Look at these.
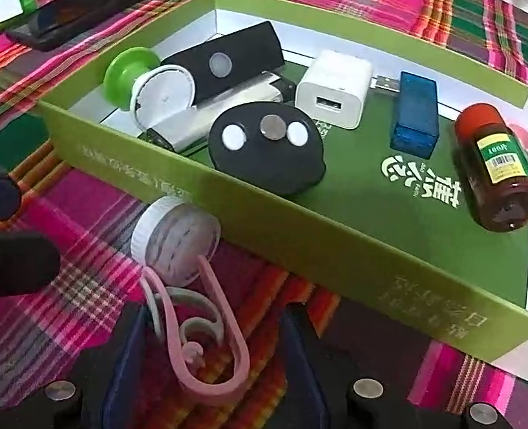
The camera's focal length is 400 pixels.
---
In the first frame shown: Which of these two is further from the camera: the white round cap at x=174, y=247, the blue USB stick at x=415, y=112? blue USB stick
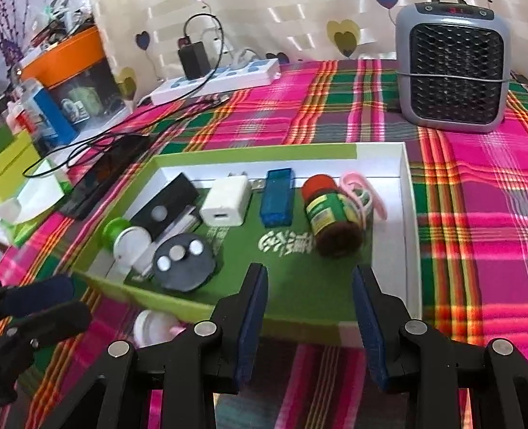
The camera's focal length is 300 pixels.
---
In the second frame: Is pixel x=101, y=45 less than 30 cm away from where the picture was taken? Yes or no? No.
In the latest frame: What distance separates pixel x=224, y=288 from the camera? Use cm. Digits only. 19.4
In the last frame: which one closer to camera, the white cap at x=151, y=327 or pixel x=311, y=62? white cap at x=151, y=327
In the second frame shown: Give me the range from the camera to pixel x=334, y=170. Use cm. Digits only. 23.6
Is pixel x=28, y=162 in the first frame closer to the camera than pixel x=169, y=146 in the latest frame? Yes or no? Yes.
